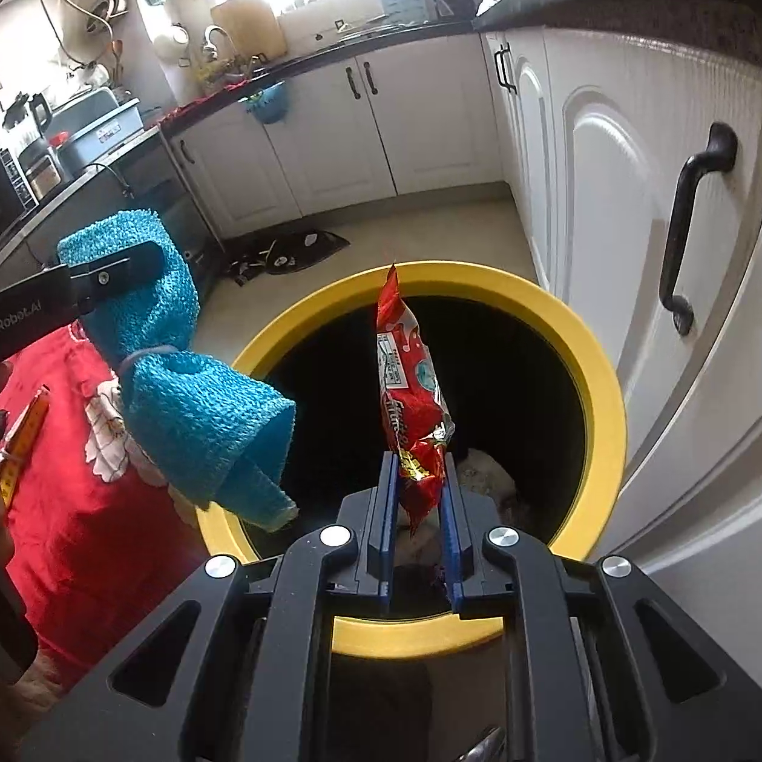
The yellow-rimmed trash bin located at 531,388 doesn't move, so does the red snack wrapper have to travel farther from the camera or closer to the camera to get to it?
farther
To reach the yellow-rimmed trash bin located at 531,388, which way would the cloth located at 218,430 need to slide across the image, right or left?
right
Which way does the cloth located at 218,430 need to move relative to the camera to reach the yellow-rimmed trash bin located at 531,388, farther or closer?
farther
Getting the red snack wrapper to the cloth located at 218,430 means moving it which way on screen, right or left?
left
